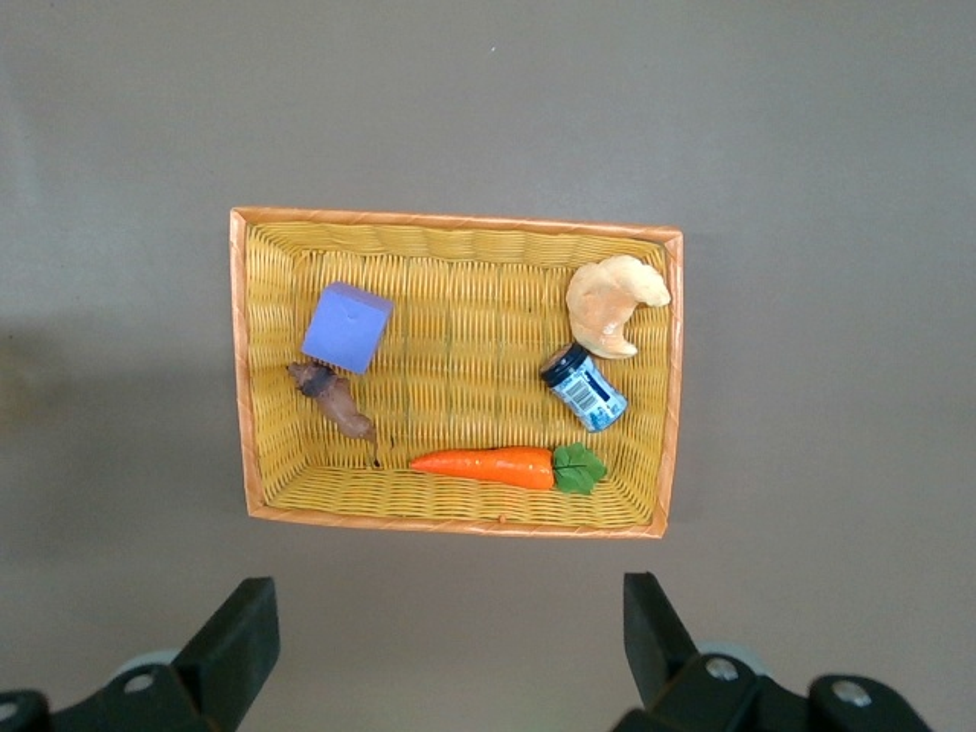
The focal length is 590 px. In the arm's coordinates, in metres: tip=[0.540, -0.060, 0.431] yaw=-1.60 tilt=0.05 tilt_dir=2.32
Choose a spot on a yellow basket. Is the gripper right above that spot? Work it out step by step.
Yellow basket: at (453, 223)
Where the gripper would land: (490, 365)
Offset right in the image ≈ -0.028 m
Offset up in the image ≈ 0.132 m
Image right, in the arm's axes = (cos(yaw), sin(yaw)) = (cos(-1.60), sin(-1.60)) = (-0.029, -1.000)
Image up, in the arm's axes = (-sin(yaw), cos(yaw)) = (1.000, -0.029)
Move = offset right × image right + offset up × image up = -0.028 × (-0.029, -1.000) + 0.132 × (1.000, -0.029) = (0.133, 0.024) m
New position = tip + move = (0.540, -0.060) + (0.133, 0.024) = (0.673, -0.036) m
Length of the move = √(0.133² + 0.024²) = 0.135 m
Lined up (within 0.02 m)? 0.135 ≥ 0.02, so no
